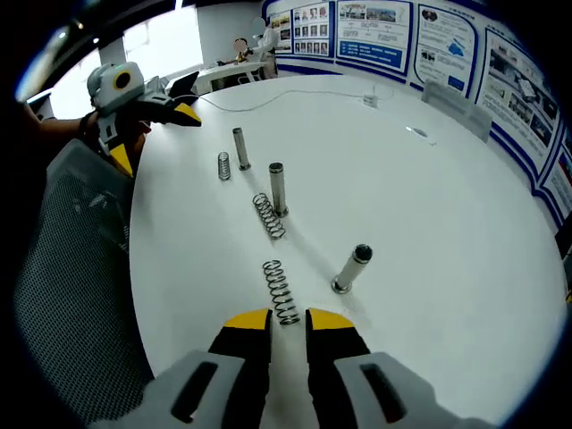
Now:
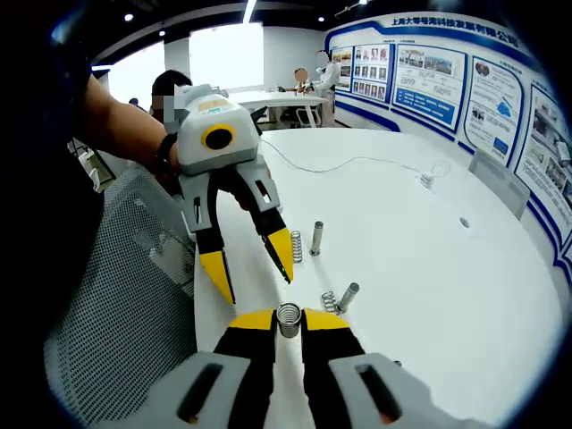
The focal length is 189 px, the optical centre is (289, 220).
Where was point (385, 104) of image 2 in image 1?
[329, 58]
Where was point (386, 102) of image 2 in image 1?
[330, 56]
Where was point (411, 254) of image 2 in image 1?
[358, 154]
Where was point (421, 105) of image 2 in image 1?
[367, 53]
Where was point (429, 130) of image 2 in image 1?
[378, 75]
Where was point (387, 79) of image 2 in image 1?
[329, 35]
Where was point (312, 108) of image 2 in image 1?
[253, 74]
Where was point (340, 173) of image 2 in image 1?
[272, 106]
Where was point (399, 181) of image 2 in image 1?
[339, 104]
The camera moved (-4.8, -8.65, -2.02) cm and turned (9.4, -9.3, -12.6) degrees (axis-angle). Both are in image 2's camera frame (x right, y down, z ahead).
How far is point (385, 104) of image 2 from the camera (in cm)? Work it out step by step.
Match in image 1: (329, 58)
Lens distortion: too large to triangulate
Depth ≈ 230.7 cm
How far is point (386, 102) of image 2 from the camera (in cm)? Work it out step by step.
Match in image 1: (330, 56)
Lens distortion: too large to triangulate
Depth ≈ 227.1 cm
